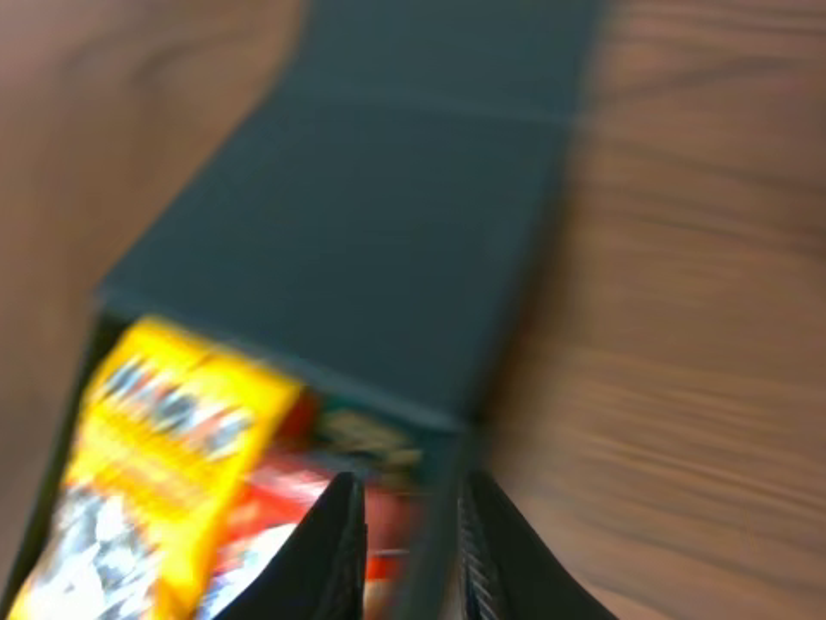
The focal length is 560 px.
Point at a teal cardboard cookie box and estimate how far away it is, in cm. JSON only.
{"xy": [338, 252], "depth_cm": 27.6}
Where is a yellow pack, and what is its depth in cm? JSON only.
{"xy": [186, 405], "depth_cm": 25.5}
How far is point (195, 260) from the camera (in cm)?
28.6
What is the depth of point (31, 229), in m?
0.43
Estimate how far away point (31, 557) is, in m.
0.27
